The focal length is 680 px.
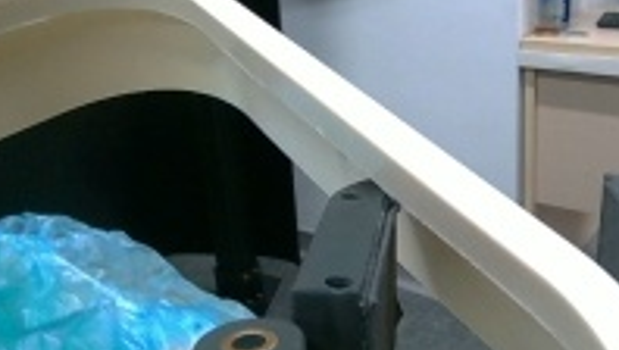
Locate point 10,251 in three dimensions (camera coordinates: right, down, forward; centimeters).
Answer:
(-12.3, 3.3, 31.4)

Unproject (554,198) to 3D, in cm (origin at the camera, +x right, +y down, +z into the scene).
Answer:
(60.5, 5.8, 159.9)

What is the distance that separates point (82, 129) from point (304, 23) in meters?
0.63

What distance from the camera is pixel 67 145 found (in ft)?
5.50

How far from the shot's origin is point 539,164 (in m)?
1.59

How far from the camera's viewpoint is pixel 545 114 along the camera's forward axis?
1534 millimetres

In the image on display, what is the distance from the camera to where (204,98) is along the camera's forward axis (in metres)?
1.73

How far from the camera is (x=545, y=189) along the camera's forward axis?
160.8 cm

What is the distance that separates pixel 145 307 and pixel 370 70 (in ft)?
5.23

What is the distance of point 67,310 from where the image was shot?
0.27 metres

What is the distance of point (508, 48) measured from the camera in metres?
1.51

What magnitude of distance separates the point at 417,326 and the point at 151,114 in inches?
34.10

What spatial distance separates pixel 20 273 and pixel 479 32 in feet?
4.59

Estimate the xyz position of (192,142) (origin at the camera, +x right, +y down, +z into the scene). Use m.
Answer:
(-0.301, -0.087, 1.917)

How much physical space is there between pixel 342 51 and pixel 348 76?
2.68 inches

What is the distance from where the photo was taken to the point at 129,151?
1797 millimetres

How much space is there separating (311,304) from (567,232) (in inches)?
75.53

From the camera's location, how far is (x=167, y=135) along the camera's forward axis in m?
1.85
